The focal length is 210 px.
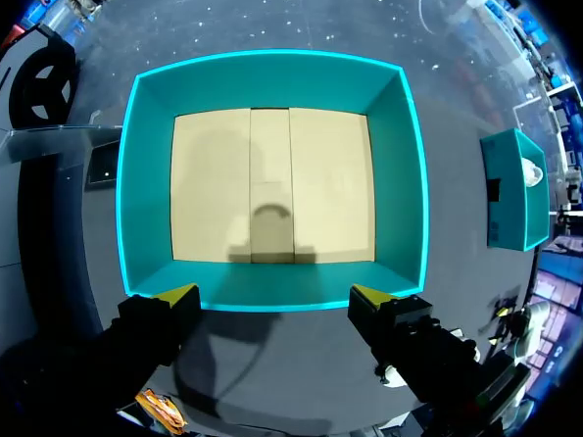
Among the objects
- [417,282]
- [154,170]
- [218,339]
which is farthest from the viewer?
[218,339]

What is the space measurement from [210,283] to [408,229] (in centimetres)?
26.6

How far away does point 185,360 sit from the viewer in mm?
332

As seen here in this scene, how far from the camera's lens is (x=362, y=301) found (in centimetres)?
10.0

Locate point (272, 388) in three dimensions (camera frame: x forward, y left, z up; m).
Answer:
(0.348, 0.036, -0.382)

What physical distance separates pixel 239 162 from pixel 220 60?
16.8 centimetres

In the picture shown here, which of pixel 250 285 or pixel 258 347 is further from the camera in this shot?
pixel 258 347

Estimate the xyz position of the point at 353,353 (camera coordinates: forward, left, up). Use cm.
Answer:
(35.7, -13.3, -28.4)

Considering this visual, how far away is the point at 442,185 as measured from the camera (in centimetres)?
35.8

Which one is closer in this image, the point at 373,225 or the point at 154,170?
the point at 154,170

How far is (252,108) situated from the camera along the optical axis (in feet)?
1.04

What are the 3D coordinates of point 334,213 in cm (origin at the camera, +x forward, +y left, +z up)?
(33.7, -7.1, 0.9)

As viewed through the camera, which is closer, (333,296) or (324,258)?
(333,296)

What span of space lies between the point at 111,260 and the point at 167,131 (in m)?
0.30

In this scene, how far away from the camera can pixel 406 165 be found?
0.24 meters

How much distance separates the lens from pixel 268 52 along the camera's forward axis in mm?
188

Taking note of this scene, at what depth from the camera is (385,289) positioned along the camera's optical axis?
0.22 metres

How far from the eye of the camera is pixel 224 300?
0.20m

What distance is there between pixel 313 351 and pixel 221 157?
399mm

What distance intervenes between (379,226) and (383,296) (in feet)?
0.83

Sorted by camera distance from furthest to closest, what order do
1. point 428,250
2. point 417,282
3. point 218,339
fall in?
point 428,250, point 218,339, point 417,282

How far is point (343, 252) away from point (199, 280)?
230 mm

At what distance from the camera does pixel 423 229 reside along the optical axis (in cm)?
21.0
